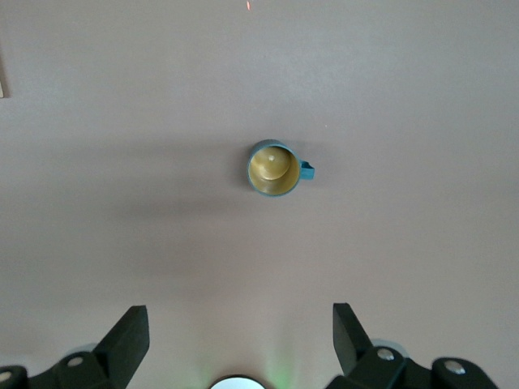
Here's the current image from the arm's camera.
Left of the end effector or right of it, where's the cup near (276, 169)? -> right
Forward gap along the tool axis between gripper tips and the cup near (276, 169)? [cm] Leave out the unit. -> 41.0
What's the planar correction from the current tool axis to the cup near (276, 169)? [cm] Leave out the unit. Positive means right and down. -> (4.2, -5.9)
